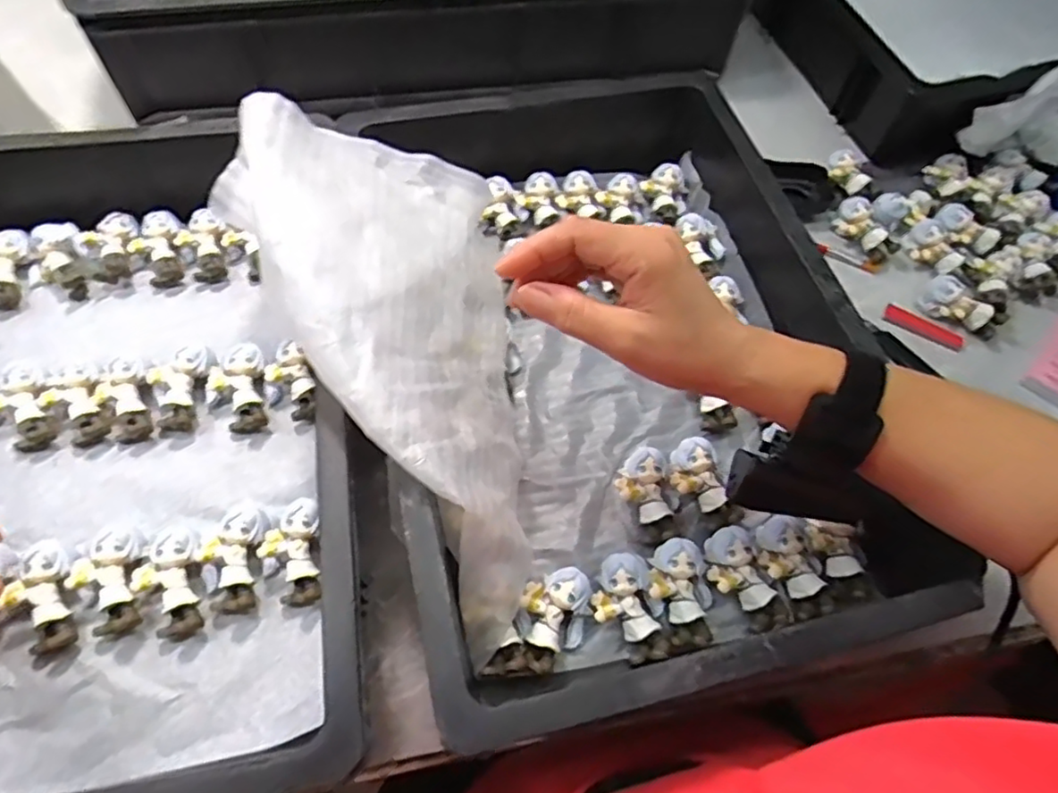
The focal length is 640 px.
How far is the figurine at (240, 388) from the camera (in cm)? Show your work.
Opposite edges: (241, 343), (241, 434)
Actual size ≈ 6.6 cm
Size in the image = 434 - 343 = 91 px
Depth = focal length · actual size / size in the image = 640 · 6.6 / 91 = 46.4 cm
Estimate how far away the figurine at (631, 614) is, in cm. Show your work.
Opposite edges: (615, 553), (644, 664)
Actual size ≈ 7.1 cm
Size in the image = √((644 - 615)² + (664 - 553)²) = 115 px
Depth = focal length · actual size / size in the image = 640 · 7.1 / 115 = 39.5 cm
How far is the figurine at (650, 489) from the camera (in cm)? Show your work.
Opposite edges: (636, 447), (655, 545)
Actual size ≈ 6.9 cm
Size in the image = √((655 - 636)² + (545 - 447)²) = 100 px
Depth = focal length · actual size / size in the image = 640 · 6.9 / 100 = 44.2 cm
